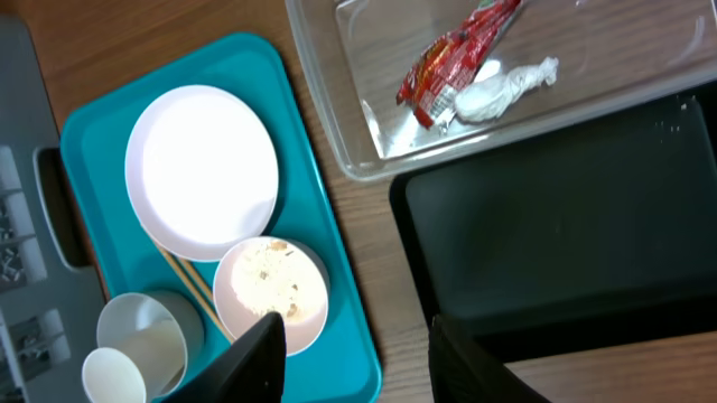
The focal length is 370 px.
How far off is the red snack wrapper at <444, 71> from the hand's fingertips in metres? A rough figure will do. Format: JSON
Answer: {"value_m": 0.27}
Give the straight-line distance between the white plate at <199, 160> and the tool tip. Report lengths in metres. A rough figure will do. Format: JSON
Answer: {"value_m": 0.35}
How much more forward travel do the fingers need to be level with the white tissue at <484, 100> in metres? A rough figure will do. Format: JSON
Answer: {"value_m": 0.24}
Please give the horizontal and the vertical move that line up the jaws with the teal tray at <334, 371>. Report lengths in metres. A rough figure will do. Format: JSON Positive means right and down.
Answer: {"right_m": -0.02, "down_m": 0.26}
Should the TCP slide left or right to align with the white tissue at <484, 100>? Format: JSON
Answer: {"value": "right"}
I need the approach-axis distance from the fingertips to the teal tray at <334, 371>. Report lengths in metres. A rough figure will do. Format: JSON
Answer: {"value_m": 0.21}
